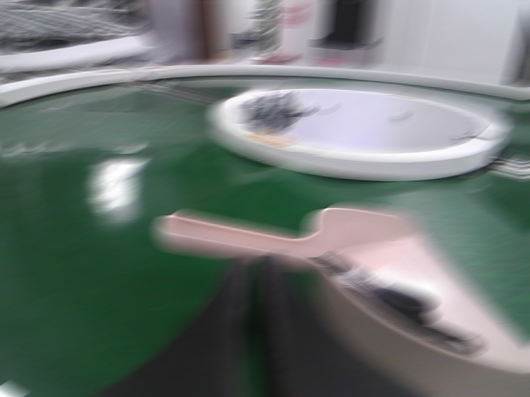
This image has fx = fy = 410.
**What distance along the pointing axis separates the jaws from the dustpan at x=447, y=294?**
21.2 centimeters.

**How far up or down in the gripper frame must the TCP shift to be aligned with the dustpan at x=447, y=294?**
Down: 16.7 centimeters.

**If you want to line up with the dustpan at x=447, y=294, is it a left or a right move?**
Right.

